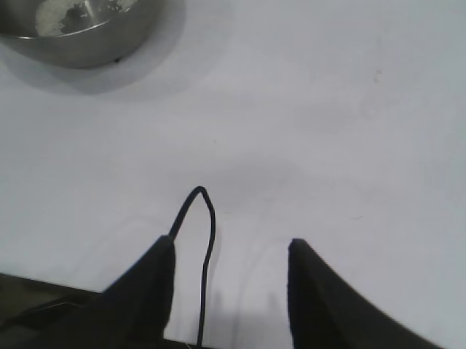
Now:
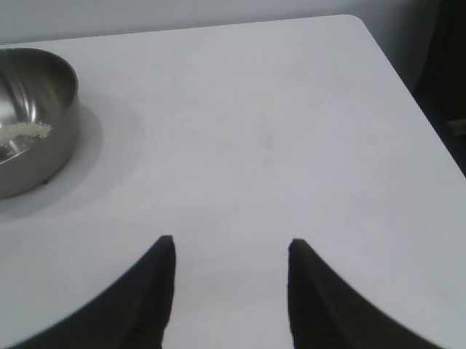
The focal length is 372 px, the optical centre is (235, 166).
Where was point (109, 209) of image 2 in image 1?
[179, 110]
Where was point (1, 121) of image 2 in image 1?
out of view
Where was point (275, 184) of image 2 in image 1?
[368, 132]
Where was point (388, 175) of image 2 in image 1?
out of view
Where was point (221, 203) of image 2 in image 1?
[300, 138]
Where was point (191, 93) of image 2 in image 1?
out of view
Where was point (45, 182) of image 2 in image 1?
[116, 61]
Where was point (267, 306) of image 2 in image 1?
hidden
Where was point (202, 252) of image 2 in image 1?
[268, 187]
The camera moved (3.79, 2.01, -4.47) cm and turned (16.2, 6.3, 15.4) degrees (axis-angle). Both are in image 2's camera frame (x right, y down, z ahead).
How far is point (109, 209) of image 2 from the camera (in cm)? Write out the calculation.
In image 1: (179, 110)
Lens distortion: small
Corrected for the turn = (179, 110) rotated by (-16.2, -6.3, -15.4) degrees = (137, 238)
Parallax in y = 238 - 209 = 29 px
Pixels from centre = 238 - 166 = 72 px
Depth = (focal length * move down - pixels from centre * move ahead) / parallax = (372 * 2.01 - 72 * (-4.47)) / 29 = (747.72 - (-321.84)) / 29 = 1069.56 / 29 = 36.9 cm
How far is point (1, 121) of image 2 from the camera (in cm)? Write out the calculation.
In image 1: out of view, so can't triangulate
Estimated depth ~ 43.7 cm
